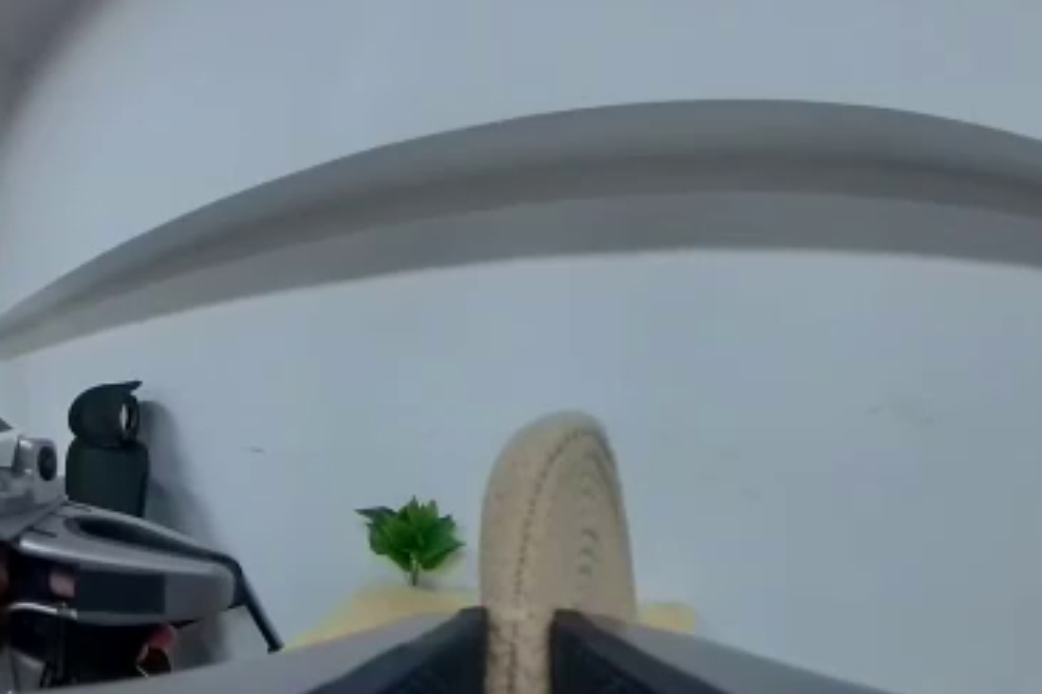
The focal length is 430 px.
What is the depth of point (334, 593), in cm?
86.0
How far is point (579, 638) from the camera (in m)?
0.098
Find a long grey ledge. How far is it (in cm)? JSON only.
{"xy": [684, 163], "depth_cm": 63.0}
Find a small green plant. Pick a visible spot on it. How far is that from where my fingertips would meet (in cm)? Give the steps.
Where the fingertips would meet: pixel (494, 606), depth ≈ 10.7 cm
Small green plant: pixel (414, 533), depth ≈ 73.9 cm
Ahead = object depth - fingertip depth = 73.9 - 10.7 = 63.2 cm
Right of the fingertips ≈ -18.4 cm
Down from the fingertips ≈ 17.8 cm
Straight-line distance = sqrt(ahead^2 + right^2 + down^2) = sqrt(63.2^2 + (-18.4)^2 + 17.8^2) = 68.2 cm
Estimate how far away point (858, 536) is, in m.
0.592
